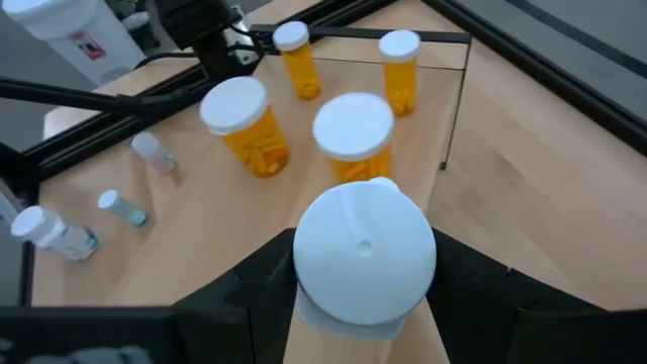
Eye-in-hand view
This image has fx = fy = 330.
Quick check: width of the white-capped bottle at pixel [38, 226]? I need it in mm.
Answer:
39
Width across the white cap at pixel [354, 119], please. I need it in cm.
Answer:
4.4
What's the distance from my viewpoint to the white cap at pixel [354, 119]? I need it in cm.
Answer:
18.1
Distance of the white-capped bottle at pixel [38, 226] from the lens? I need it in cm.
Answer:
37.6
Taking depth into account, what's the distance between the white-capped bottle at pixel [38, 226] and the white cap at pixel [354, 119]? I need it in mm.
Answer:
410
